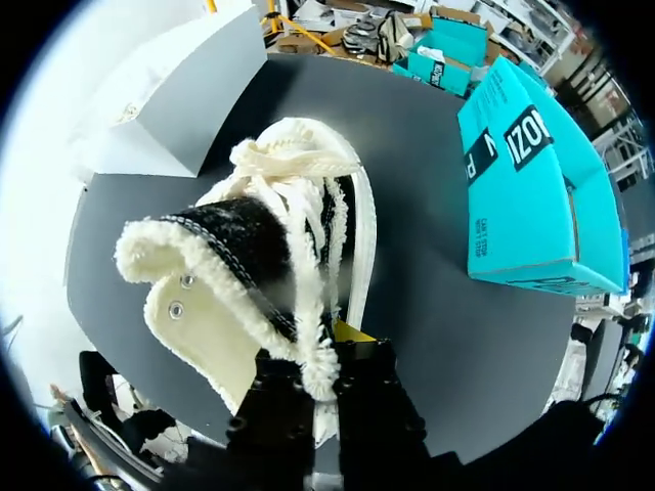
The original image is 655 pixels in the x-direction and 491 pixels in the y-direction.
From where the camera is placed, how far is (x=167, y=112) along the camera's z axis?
0.498 feet

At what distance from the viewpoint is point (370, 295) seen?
22.6 cm

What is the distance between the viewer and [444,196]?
0.820ft

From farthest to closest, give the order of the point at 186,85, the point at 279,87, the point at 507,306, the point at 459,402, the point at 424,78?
the point at 424,78 > the point at 279,87 > the point at 507,306 > the point at 459,402 > the point at 186,85

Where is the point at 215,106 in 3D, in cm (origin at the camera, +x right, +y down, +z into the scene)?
(-16.3, -19.7, 23.3)

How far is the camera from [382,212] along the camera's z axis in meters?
0.244

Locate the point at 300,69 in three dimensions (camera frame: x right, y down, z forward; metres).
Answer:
(-0.051, -0.319, 0.295)

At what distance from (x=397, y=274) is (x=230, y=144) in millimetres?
280

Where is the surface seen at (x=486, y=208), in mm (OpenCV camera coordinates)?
(188, -42, 204)

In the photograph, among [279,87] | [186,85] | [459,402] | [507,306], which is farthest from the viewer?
[279,87]

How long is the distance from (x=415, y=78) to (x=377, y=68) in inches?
35.59

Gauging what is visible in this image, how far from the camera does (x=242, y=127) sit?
0.267m

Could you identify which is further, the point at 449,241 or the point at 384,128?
the point at 384,128

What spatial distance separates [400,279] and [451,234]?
92 mm

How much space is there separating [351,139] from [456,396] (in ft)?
1.251

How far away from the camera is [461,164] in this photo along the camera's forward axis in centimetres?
26.1

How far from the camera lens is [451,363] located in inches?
8.21

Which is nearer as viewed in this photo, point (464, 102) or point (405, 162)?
point (405, 162)

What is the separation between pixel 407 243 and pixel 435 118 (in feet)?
0.742

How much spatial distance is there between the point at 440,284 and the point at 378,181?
0.480 feet

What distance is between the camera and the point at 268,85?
0.286m

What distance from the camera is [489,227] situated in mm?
195
